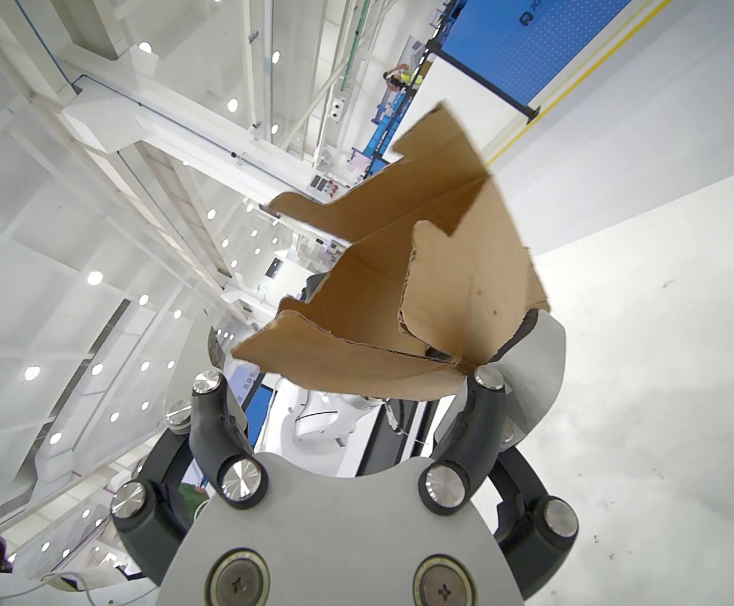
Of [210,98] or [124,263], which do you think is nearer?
[210,98]

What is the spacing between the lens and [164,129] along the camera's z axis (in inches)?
98.73

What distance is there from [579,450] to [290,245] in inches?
219.71

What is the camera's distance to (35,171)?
8.129 ft

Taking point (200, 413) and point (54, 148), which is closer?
point (200, 413)

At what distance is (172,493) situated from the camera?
0.075 m

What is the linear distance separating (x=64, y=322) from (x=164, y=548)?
15.870ft

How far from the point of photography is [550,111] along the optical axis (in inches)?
87.58

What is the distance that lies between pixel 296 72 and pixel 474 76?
10.623ft

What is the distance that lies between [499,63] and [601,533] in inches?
120.93

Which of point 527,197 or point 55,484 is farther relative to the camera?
point 55,484

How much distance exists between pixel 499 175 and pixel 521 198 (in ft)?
2.563

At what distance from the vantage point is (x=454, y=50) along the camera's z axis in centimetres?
216.3

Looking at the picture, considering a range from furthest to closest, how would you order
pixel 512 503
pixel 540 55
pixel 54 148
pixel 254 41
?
pixel 254 41 > pixel 54 148 > pixel 540 55 > pixel 512 503

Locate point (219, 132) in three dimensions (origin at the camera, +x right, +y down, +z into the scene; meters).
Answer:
(-1.218, -1.667, 2.658)

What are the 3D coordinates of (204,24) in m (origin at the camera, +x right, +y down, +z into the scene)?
(-1.528, -3.118, 2.855)

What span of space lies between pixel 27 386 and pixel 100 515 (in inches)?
113.27

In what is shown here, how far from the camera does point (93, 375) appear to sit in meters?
4.113

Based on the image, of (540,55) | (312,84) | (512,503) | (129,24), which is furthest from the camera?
(312,84)

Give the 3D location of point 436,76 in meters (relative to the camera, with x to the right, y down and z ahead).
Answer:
(0.885, -2.140, 2.434)

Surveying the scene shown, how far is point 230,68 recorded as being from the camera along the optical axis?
3.478 m

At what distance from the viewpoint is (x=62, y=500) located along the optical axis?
12.939 feet

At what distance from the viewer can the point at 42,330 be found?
10.486 ft
